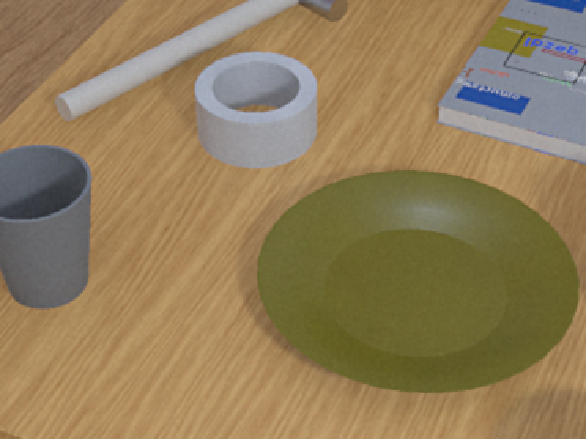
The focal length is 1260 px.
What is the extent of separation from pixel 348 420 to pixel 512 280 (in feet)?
0.599

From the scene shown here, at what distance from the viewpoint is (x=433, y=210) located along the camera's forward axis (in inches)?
39.90

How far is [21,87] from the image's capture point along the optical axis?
8.279ft

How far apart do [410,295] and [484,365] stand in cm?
9.2

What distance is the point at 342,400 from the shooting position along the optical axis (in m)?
0.879

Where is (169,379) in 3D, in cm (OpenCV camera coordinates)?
(-8.8, 11.4, 89.3)

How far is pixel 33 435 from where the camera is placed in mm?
857

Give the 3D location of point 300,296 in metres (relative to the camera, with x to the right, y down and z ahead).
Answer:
(0.005, 0.057, 0.940)

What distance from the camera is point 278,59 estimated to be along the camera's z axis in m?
1.109

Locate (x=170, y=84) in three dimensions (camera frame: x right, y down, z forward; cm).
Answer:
(-11.3, -12.6, 116.4)

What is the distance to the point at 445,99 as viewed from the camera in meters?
1.109

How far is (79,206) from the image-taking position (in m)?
0.891

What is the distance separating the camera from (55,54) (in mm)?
2612

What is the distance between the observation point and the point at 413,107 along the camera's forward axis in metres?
1.134
